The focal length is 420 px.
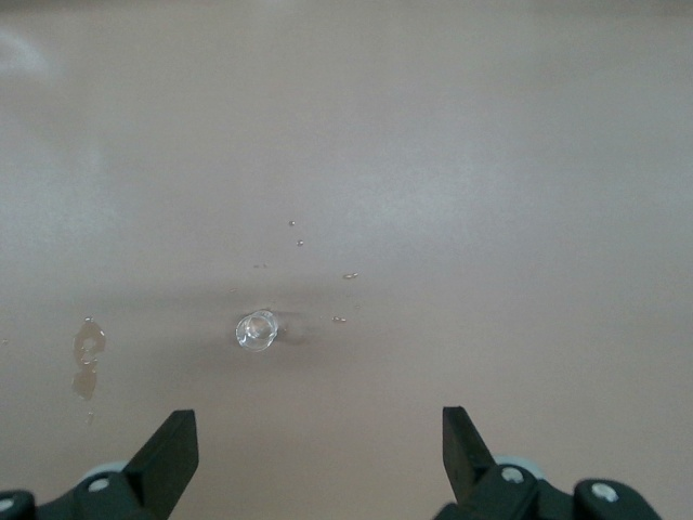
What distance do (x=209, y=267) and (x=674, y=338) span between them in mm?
714

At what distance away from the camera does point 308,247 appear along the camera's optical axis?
0.621m

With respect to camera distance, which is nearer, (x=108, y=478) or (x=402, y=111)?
(x=108, y=478)

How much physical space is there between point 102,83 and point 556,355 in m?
0.785

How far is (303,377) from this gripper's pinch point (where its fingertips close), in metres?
0.485

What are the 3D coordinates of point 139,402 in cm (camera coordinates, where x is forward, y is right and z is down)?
(62.9, -31.8, 21.3)

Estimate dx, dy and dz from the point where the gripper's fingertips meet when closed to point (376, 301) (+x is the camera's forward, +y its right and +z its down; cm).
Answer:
(46.3, 5.2, 0.0)

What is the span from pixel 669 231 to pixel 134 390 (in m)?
0.843

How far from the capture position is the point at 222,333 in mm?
626

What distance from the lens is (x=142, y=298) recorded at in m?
0.621

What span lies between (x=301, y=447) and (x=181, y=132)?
0.504 meters

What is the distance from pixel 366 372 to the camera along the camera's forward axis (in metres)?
0.632

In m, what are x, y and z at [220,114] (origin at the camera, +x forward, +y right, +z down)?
(0.608, -0.187, -0.215)

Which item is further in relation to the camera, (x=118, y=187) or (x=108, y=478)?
(x=118, y=187)

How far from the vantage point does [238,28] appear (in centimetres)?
60.1

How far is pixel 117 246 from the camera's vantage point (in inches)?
24.24

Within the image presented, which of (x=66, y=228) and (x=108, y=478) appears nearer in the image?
(x=108, y=478)

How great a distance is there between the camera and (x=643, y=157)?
2.030ft

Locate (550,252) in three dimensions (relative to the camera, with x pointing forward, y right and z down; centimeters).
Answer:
(62.6, 30.3, -1.3)

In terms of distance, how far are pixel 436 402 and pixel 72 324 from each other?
562mm

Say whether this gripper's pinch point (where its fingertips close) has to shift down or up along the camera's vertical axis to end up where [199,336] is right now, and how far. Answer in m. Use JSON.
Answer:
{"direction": "down", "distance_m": 0.052}

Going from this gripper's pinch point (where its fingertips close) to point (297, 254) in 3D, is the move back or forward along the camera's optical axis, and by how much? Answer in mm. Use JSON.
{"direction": "forward", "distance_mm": 457}

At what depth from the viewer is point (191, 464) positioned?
14.7cm

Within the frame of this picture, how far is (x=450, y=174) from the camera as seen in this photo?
61.7cm

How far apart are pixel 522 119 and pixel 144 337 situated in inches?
25.51
